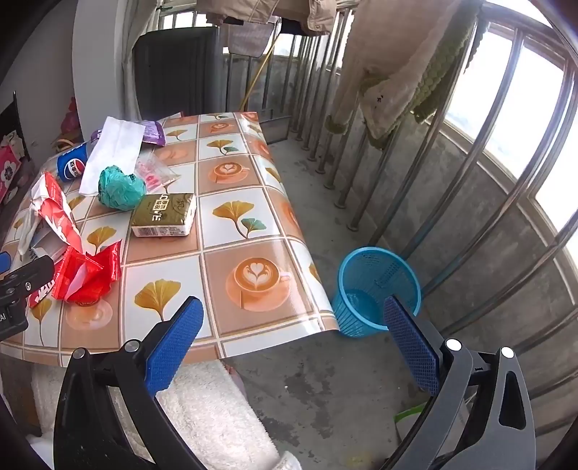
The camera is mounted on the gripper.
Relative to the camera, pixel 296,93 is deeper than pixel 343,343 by 78 centimeters.
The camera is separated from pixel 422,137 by 66 centimeters.
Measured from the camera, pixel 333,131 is 82 centimeters away.
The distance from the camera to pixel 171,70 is 74 centimeters.
